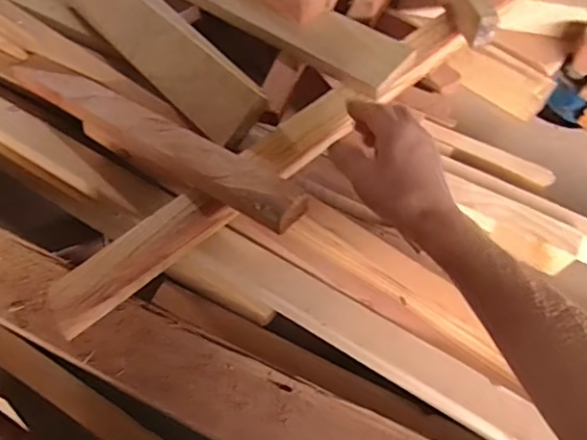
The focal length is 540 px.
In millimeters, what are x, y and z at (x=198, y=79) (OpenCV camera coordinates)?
(-111, -163, 618)

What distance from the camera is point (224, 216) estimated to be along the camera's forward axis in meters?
0.54

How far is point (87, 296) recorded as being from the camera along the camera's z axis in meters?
0.47

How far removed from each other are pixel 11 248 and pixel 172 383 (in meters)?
0.23

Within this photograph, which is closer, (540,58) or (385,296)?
(385,296)

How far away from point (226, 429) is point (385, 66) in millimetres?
414

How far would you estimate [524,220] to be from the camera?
25.04 inches

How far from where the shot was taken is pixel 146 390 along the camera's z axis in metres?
0.48

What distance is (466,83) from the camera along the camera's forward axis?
0.83 metres

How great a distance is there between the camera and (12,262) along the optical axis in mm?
534

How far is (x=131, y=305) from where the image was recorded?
51.7 centimetres

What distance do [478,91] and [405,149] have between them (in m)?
0.43

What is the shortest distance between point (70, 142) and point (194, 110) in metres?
0.17

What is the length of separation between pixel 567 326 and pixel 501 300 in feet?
0.14

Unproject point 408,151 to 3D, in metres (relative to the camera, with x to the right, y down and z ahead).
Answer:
(0.091, -0.055, 0.448)

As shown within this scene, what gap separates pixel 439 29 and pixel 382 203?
1.167ft

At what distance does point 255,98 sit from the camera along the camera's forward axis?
22.65 inches

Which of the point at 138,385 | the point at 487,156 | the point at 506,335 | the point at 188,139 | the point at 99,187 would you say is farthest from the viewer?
the point at 487,156

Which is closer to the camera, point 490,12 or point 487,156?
point 490,12

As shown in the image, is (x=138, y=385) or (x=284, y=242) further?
(x=284, y=242)

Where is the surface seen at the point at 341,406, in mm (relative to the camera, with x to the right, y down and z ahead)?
(41, 168, 485)

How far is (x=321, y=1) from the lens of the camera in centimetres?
63.6

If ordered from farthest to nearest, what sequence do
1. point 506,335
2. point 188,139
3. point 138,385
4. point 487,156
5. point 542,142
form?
point 542,142 > point 487,156 > point 188,139 > point 138,385 > point 506,335
